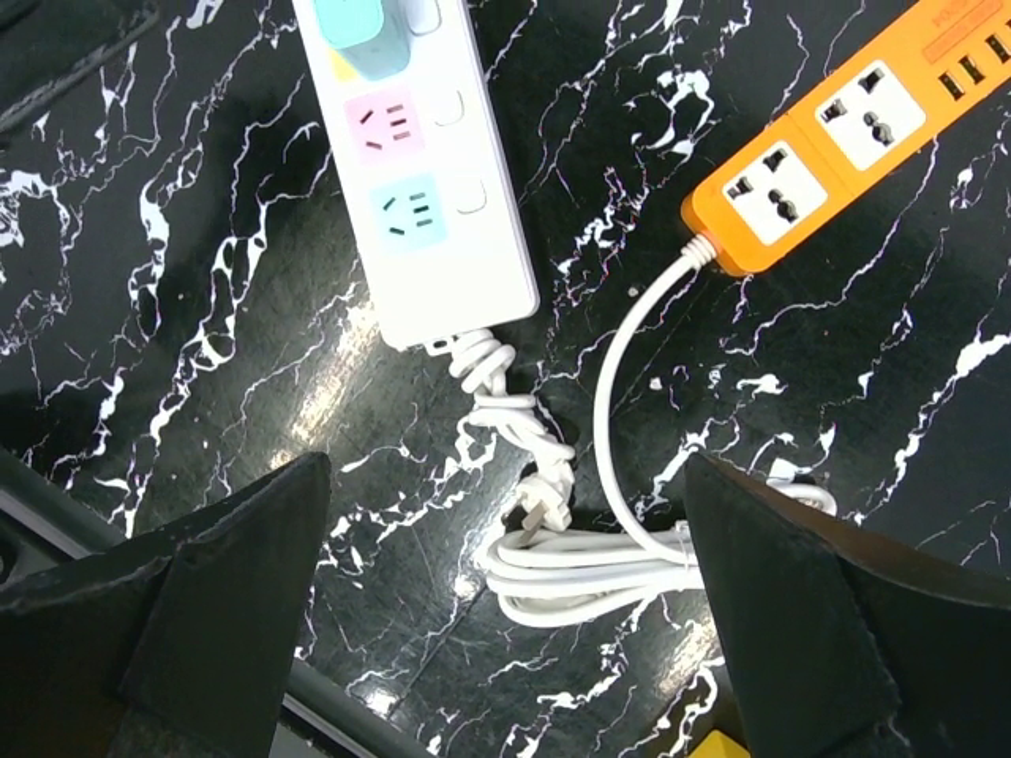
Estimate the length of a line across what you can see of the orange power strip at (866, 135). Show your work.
Physical size ≈ 4.8 cm
Edge pixels: (823, 81), (893, 168)
Size in pixels = √((893 - 823)² + (168 - 81)²) = 112 px
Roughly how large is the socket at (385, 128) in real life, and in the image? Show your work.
Physical size ≈ 3.2 cm
Edge pixels: (374, 93), (395, 160)
Size in pixels = √((395 - 374)² + (160 - 93)²) = 70 px
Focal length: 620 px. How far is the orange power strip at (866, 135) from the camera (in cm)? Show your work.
Depth = focal length × physical size / size in pixels = 620 × 4.8 / 112 = 26.6 cm
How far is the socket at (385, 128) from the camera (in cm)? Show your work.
Depth = focal length × physical size / size in pixels = 620 × 3.2 / 70 = 28.3 cm
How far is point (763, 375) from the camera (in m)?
0.313
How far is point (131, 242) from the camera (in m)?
0.347
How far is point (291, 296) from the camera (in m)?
0.339
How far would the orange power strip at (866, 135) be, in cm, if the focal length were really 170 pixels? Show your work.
Depth = focal length × physical size / size in pixels = 170 × 4.8 / 112 = 7.3 cm
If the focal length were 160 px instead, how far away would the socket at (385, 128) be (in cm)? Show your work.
Depth = focal length × physical size / size in pixels = 160 × 3.2 / 70 = 7.3 cm
